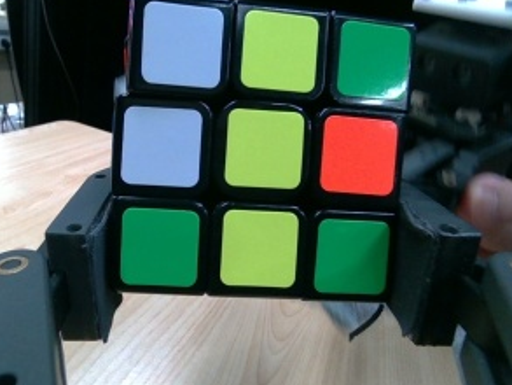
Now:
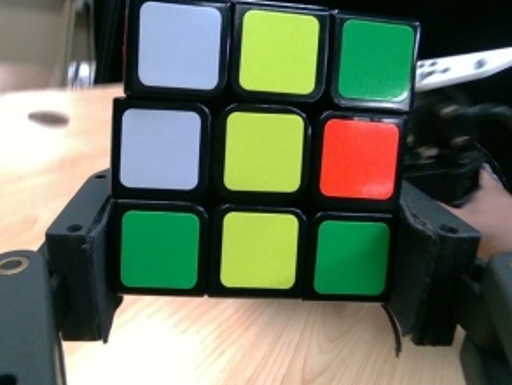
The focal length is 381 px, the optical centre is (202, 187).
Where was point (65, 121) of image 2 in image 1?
out of view
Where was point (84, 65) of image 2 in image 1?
[12, 107]
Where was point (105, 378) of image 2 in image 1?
out of view
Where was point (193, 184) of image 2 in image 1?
moved
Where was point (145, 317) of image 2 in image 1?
[97, 355]
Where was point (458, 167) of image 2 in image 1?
hidden
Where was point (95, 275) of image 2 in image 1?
on the gripper
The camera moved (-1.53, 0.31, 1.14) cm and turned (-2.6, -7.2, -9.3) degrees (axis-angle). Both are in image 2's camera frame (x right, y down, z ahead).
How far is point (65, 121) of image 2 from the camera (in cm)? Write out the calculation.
In image 1: out of view, so can't triangulate
Depth by eye ≈ 46.9 cm
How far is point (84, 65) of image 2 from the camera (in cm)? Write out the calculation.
In image 1: (12, 107)
Lens distortion: small
With the camera's turn undone = (12, 107) rotated by (2.6, 7.2, 9.3) degrees = (82, 68)
Shift in y = 68 - 65 = 3 px, too small to triangulate
Depth by eye ≈ 196.4 cm
